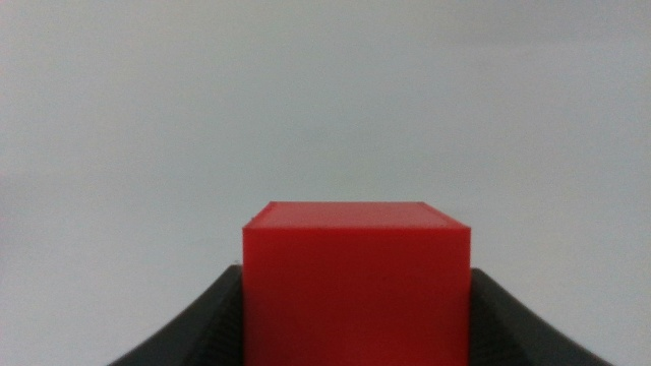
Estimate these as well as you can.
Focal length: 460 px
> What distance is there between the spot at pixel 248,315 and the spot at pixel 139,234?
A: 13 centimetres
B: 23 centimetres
B
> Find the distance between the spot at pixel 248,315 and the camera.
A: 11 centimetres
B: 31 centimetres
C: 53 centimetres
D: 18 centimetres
A
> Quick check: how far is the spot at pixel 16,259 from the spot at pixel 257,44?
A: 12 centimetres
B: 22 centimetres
B
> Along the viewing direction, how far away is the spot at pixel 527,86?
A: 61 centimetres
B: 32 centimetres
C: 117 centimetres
B
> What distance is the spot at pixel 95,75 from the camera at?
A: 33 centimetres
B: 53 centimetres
A
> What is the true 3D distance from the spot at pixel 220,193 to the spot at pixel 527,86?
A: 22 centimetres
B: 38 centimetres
A
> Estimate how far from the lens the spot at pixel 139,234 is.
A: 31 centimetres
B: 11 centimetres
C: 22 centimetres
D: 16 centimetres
A
